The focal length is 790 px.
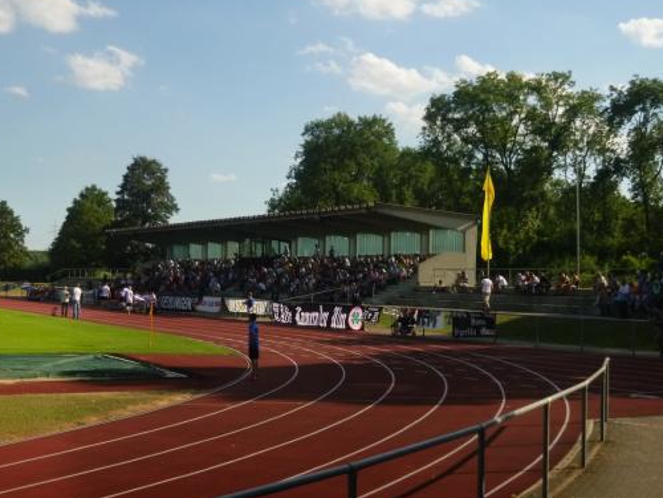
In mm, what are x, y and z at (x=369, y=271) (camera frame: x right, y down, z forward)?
(2078, 1239, 43597)

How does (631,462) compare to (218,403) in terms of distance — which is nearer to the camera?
(631,462)

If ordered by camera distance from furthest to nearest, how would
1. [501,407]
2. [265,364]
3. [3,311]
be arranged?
[3,311] → [265,364] → [501,407]

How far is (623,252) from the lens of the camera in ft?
186

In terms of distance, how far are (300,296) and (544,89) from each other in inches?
1205

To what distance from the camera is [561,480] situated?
8.71 meters

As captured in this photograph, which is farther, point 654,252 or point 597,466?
point 654,252

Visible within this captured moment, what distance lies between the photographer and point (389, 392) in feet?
56.9

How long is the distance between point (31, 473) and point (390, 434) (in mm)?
5270

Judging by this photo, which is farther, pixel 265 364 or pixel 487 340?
pixel 487 340

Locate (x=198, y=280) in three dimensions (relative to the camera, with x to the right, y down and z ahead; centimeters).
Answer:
(-893, 213, 5322)

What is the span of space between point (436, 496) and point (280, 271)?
40.5 m

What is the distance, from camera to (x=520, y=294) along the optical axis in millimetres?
37196

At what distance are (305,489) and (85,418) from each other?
284 inches

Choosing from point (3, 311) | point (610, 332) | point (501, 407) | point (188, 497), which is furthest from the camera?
point (3, 311)

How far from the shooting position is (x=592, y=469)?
9173mm

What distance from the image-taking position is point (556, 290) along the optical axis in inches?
1414

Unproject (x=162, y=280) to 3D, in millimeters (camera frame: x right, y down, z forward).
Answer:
(-12038, 2266, 56553)

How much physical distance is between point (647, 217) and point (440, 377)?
40.3 meters

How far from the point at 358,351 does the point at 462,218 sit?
21545mm

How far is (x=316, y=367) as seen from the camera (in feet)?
73.2

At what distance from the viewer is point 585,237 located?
2337 inches

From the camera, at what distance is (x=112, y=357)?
23.2 metres
